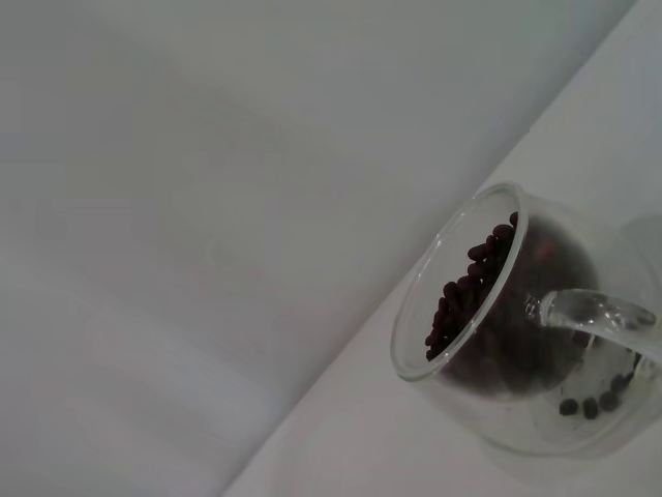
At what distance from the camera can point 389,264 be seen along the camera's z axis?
0.584m

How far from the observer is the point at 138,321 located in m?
0.646

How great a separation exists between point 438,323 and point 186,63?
1.112 ft

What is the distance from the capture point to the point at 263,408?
69.8 cm

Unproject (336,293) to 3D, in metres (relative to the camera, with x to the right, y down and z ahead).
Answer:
(-0.001, 0.042, 0.608)

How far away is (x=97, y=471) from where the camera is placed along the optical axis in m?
0.775

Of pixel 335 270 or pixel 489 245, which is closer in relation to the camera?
pixel 489 245

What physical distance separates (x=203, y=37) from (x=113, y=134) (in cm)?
12.1

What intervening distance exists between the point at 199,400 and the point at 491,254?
1.703ft

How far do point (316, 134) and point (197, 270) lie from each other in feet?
0.617

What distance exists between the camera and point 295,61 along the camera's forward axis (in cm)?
48.9

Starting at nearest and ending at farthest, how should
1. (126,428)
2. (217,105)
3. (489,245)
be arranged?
(489,245) < (217,105) < (126,428)

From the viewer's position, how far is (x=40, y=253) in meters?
0.610

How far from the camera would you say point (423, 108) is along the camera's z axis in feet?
1.637

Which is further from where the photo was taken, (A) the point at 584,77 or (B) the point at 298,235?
(B) the point at 298,235

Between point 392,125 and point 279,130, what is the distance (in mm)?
94

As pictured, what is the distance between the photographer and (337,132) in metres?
0.518

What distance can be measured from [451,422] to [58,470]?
60.5 centimetres

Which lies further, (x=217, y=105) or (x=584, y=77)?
(x=217, y=105)

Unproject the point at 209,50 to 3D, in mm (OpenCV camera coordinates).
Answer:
(-100, -156, 492)

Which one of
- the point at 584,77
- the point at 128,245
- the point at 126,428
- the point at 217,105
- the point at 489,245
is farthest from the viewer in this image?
the point at 126,428

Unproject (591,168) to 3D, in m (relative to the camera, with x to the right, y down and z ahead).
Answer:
(0.149, -0.048, 0.372)

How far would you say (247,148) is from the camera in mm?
536
